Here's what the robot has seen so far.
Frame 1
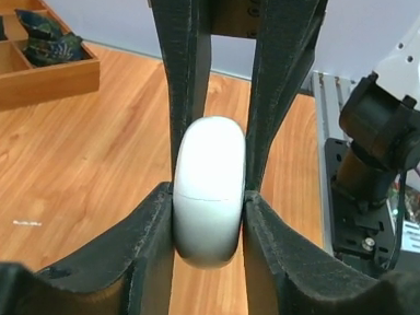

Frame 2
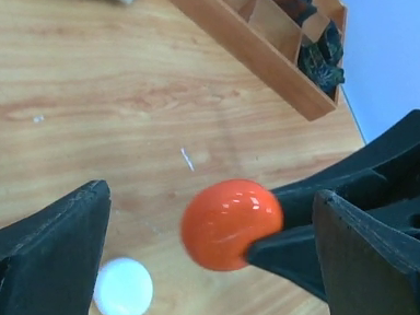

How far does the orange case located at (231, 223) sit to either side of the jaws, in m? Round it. It's 0.01 m to the right.
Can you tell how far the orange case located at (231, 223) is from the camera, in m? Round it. It's 0.19 m away.
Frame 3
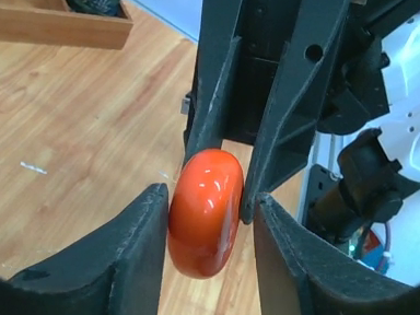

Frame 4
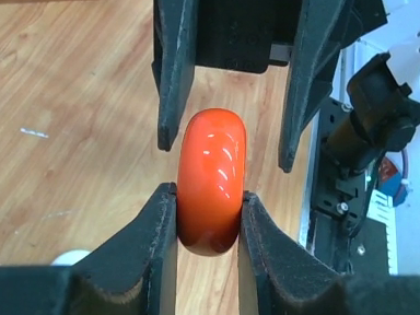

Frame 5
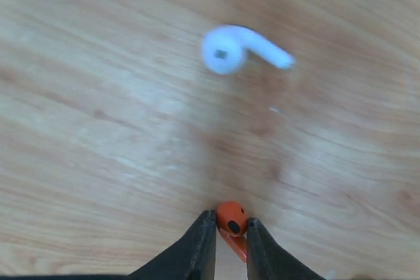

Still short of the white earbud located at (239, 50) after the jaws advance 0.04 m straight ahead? No
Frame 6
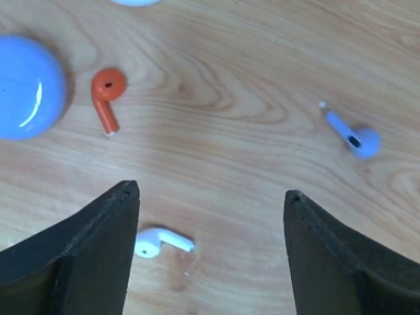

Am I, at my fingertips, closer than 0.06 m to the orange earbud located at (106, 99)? No
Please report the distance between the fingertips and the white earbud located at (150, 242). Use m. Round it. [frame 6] I estimate 0.09 m.
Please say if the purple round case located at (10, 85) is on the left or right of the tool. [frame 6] My answer: left.
